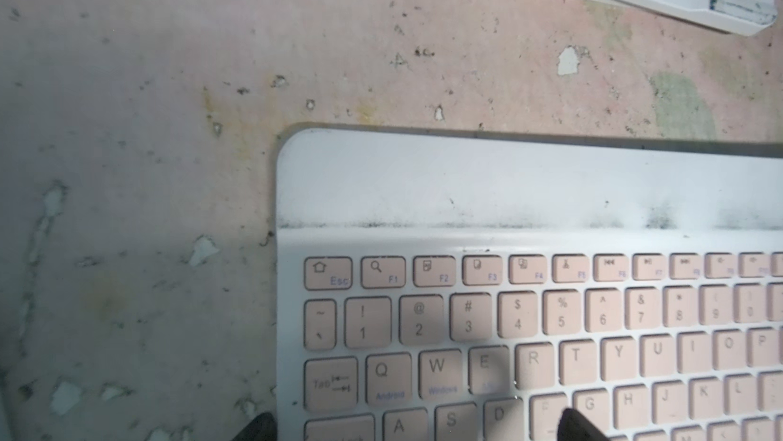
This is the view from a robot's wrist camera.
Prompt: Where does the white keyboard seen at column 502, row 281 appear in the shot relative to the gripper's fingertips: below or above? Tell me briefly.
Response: In the shot, the white keyboard seen at column 502, row 281 is above the gripper's fingertips.

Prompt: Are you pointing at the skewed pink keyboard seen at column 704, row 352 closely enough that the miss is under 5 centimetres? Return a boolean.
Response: False

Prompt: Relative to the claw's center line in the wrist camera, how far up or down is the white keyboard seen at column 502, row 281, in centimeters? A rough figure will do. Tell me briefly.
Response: Should be 3 centimetres up.

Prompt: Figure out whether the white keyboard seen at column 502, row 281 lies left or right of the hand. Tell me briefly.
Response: Hmm, right.

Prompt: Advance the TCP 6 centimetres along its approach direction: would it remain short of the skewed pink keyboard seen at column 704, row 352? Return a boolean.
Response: False

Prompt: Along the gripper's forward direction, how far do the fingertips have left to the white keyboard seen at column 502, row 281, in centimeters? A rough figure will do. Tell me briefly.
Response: Something like 2 centimetres.

